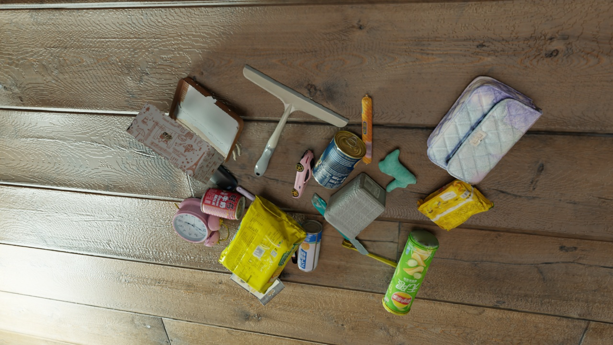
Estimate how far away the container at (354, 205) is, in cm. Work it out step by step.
Endpoints: (332, 226), (378, 184)
True size ≈ 14.0 cm
Apparent size = sqrt((378 - 332)^2 + (226 - 184)^2) = 62 px
Focal length ≈ 440 px
Distance from the camera = focal length * true size / apparent size = 440 * 14.0 / 62 = 99.4 cm
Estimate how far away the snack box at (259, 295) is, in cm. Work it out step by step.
Endpoints: (232, 273), (268, 302)
True size ≈ 12.7 cm
Apparent size = sqrt((268 - 232)^2 + (302 - 273)^2) = 46 px
Distance from the camera = focal length * true size / apparent size = 440 * 12.7 / 46 = 121.5 cm
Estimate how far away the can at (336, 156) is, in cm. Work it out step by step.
Endpoints: (356, 134), (321, 185)
True size ≈ 13.2 cm
Apparent size = sqrt((356 - 321)^2 + (185 - 134)^2) = 62 px
Distance from the camera = focal length * true size / apparent size = 440 * 13.2 / 62 = 93.7 cm
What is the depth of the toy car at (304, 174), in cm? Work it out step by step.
Endpoints: (307, 149), (299, 197)
True size ≈ 11.0 cm
Apparent size = sqrt((307 - 299)^2 + (197 - 149)^2) = 49 px
Distance from the camera = focal length * true size / apparent size = 440 * 11.0 / 49 = 98.8 cm
